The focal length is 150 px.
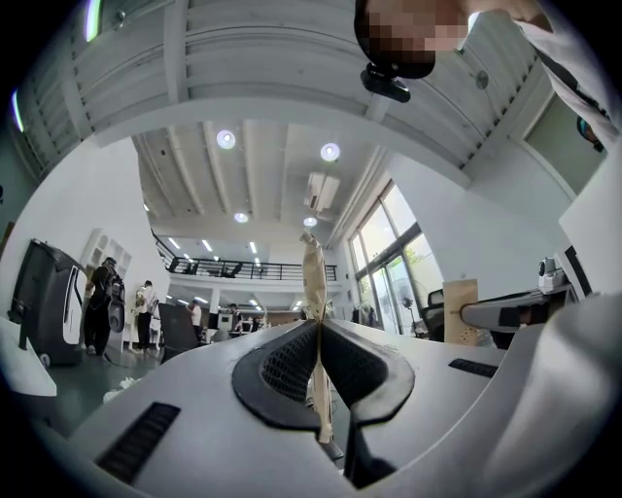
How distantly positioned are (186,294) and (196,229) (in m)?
3.299

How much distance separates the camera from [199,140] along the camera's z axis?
141.91 inches

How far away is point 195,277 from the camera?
5.150 metres

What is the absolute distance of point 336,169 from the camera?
16.530ft

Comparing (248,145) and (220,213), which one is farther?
(220,213)

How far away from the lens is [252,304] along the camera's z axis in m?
6.994

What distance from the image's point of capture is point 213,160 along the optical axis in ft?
14.006

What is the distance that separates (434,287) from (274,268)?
5.852 m

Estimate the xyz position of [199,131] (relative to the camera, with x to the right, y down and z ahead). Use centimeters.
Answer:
(-385.1, -386.7, 335.8)

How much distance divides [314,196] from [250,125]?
3.148 metres

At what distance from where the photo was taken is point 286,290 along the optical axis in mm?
6029

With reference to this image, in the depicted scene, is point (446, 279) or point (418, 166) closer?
point (446, 279)

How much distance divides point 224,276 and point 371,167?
6.967 meters

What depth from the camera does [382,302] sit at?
14.092ft

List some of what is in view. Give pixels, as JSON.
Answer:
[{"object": "toothbrush", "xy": [313, 277]}]

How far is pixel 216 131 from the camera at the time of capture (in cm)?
356.4

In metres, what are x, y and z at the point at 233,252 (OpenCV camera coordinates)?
(-4.190, 0.225, 6.964)

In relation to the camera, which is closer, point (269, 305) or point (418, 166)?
point (418, 166)
